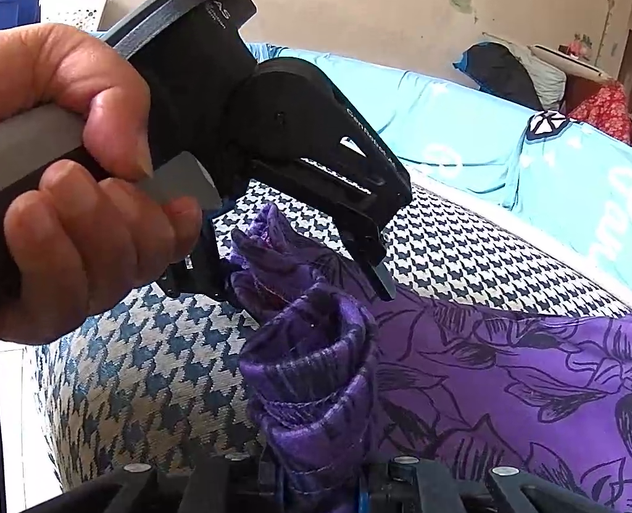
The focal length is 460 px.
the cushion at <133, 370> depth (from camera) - 223 mm.
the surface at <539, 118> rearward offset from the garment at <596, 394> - 341 mm.
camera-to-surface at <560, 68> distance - 1777 mm.
